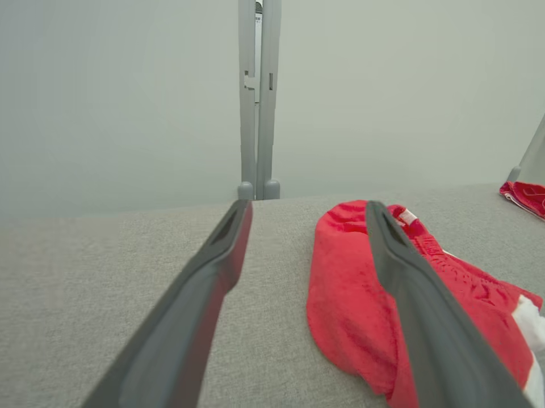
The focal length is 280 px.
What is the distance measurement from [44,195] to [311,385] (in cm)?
67.3

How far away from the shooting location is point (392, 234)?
0.087 metres

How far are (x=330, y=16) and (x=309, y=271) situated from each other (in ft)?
1.745

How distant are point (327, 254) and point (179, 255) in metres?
0.153

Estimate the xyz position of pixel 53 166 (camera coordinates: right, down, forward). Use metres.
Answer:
(-0.440, -0.076, 0.585)

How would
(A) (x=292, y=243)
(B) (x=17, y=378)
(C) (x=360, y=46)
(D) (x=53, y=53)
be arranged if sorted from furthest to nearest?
(C) (x=360, y=46) → (D) (x=53, y=53) → (A) (x=292, y=243) → (B) (x=17, y=378)

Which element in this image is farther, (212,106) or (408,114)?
(408,114)

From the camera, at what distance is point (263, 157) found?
0.683 m

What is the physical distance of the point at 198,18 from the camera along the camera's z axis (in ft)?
1.652

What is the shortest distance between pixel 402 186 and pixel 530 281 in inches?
23.41

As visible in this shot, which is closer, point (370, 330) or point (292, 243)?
point (370, 330)

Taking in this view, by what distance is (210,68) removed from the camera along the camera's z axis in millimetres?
551

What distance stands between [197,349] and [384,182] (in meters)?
0.832

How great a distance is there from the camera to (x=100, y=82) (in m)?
0.524

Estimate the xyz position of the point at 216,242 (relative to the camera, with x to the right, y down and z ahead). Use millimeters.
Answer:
(-17, 12, 88)

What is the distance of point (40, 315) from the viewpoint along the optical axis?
23.2 cm

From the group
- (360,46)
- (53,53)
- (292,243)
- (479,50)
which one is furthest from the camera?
(479,50)

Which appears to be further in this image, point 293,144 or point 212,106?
point 293,144

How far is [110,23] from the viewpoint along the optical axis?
481 mm

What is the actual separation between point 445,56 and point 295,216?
62.7 cm

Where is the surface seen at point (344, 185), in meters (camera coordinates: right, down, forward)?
(0.210, -0.055, 0.781)

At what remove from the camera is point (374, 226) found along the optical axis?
0.092 metres

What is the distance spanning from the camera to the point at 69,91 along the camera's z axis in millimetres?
522
